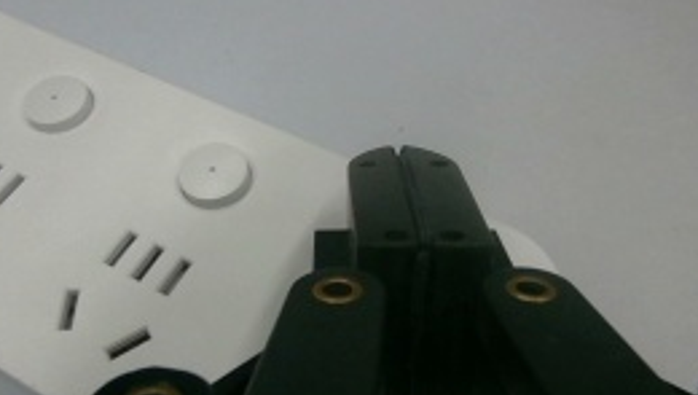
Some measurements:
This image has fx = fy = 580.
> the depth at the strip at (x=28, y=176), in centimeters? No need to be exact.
12 centimeters
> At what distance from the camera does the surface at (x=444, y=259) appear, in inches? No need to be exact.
3 inches
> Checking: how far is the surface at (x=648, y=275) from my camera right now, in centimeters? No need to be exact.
14 centimeters
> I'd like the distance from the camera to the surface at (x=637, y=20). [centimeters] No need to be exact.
19 centimeters
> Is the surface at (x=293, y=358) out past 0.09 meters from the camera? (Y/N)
N
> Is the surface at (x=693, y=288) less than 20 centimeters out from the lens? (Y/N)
Y
